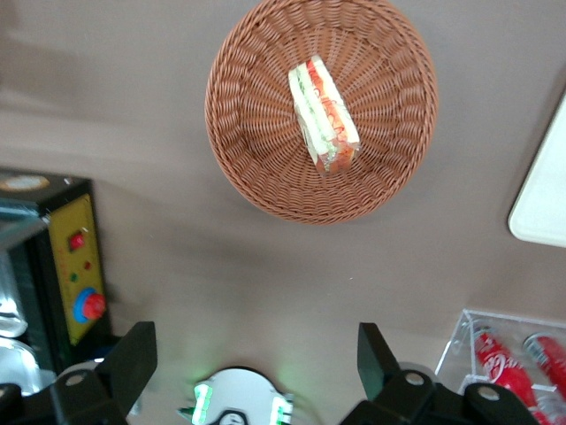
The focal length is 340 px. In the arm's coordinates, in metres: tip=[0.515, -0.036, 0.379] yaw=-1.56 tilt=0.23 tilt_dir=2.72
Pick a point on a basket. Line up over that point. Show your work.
Basket: pixel (374, 53)
Where the gripper would land: (299, 163)
Gap right in the image ≈ 0.097 m
Gap up in the image ≈ 0.144 m
Image right, in the arm's axes = (cos(yaw), sin(yaw)) = (cos(-1.56), sin(-1.56)) = (0.011, -1.000)
Image up, in the arm's axes = (-sin(yaw), cos(yaw)) = (1.000, 0.011)
Move = gap right × image right + gap up × image up = 0.097 × (0.011, -1.000) + 0.144 × (1.000, 0.011) = (0.145, -0.095) m
Target = tip + move = (0.515, -0.036) + (0.145, -0.095) = (0.660, -0.131) m
Distance to move = √(0.145² + (-0.095)²) = 0.173 m
Lined up to begin with (within 0.02 m)? 0.173 ≥ 0.02, so no
